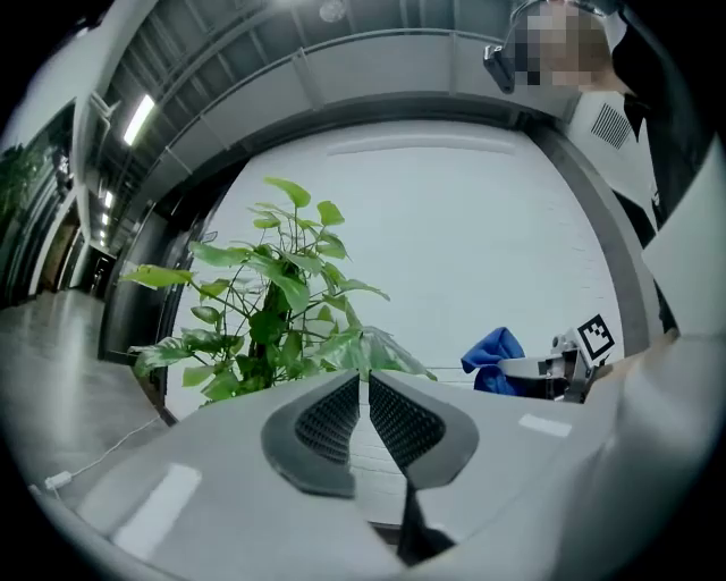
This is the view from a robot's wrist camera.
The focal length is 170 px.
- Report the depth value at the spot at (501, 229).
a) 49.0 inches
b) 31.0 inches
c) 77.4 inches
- b
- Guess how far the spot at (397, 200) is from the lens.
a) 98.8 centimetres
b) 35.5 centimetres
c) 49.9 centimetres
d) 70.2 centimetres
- a
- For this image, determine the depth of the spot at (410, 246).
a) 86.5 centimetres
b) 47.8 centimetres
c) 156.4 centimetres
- a
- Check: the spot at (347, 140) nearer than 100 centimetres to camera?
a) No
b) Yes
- a
